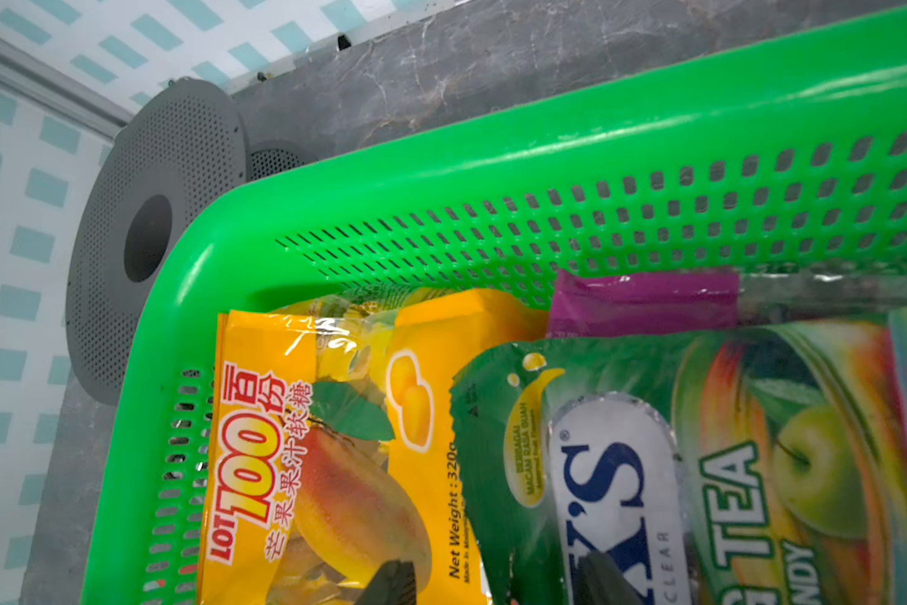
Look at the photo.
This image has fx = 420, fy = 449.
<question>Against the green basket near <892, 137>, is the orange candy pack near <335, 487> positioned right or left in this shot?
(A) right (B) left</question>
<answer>(B) left</answer>
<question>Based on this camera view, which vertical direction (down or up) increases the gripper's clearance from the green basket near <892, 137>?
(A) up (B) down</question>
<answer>(B) down</answer>
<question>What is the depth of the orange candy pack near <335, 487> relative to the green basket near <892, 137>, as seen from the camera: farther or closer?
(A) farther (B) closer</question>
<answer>(A) farther</answer>
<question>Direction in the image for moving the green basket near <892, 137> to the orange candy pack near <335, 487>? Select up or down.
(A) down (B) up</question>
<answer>(A) down</answer>
